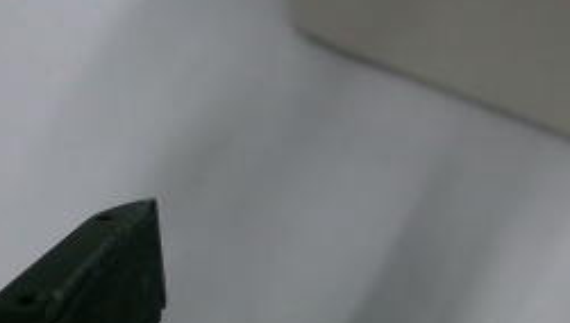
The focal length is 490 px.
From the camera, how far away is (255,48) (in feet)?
0.667

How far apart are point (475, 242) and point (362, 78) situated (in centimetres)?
7.6

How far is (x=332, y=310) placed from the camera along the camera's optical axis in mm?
170

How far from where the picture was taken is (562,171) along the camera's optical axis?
0.174m

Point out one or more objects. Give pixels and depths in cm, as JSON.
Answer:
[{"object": "box", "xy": [548, 21], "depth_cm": 12.6}]

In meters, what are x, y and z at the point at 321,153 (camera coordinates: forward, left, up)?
(0.187, -0.014, 0.003)

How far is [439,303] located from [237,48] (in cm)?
12.6

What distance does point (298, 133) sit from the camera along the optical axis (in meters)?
0.191

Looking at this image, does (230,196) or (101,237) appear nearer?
(101,237)

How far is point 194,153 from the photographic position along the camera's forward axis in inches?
7.63

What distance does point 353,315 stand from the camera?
0.169m

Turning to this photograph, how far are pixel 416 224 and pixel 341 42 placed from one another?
75 mm

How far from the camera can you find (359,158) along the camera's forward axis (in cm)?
18.5

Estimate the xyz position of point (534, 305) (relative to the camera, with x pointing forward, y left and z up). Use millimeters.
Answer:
(162, -87, -50)

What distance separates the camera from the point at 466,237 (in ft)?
0.563

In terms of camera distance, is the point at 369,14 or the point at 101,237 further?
the point at 369,14

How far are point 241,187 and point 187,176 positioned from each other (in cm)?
2.2
